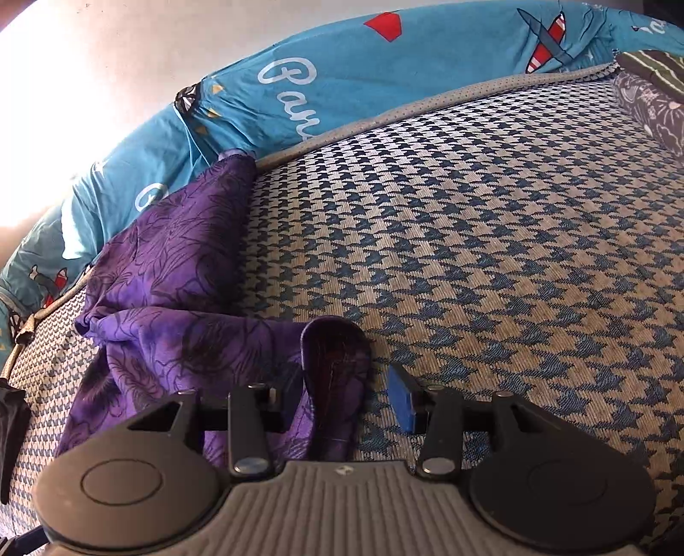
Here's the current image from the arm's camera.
From where this photo was taken, how far away is point column 437, row 344 in centimetres? Digits only.
Answer: 17.2
depth of point column 367, row 440
Answer in centimetres. Digits only.
Answer: 15.0
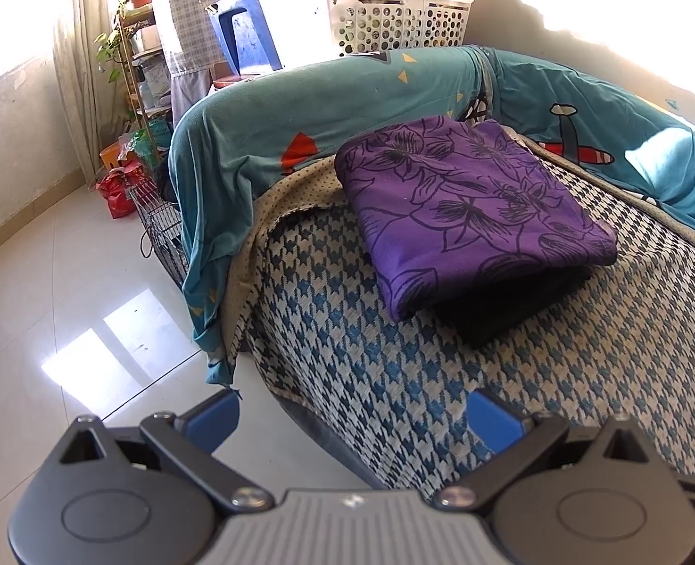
From where this photo was taken, how far away is point column 185, row 521 in centimetres? Digits only.
Answer: 4.5
depth of point column 437, row 17
Answer in centimetres. Digits only.
Answer: 50.9
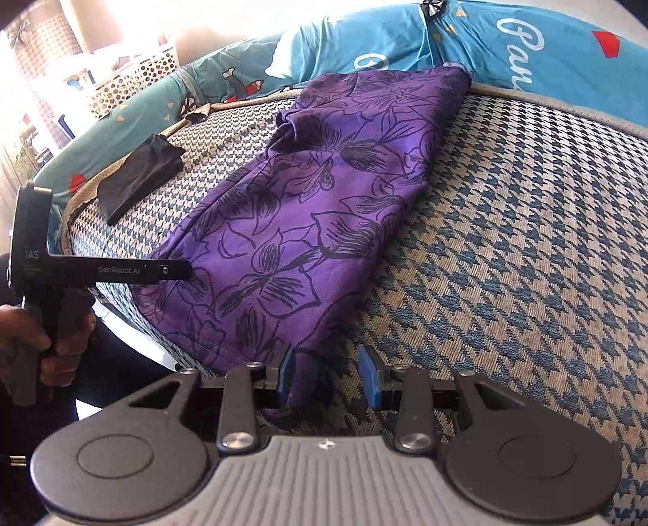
From where this photo was taken, how far away is point column 147, row 321 in centimetres? Digits only.
Answer: 26.2
depth of point column 290, row 127
Answer in centimetres. Digits only.
Answer: 34.9
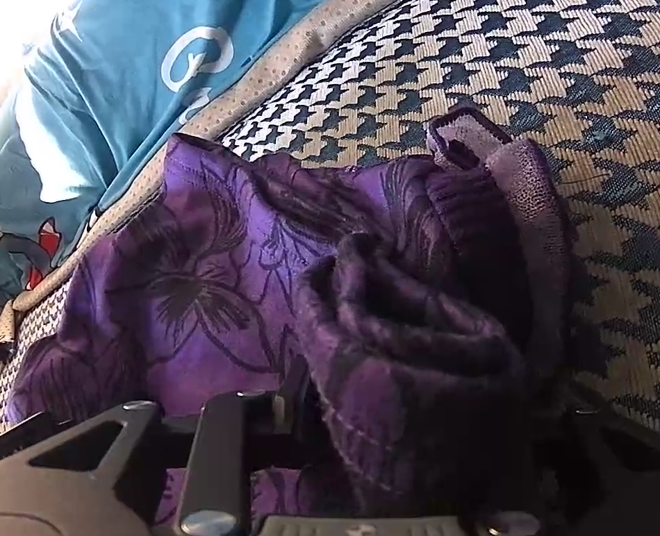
From where this photo was taken, how far away is point column 354, row 30 in centimetres? Digits only.
Answer: 31.1
depth of point column 637, row 432
Answer in centimetres. Digits only.
Answer: 7.3
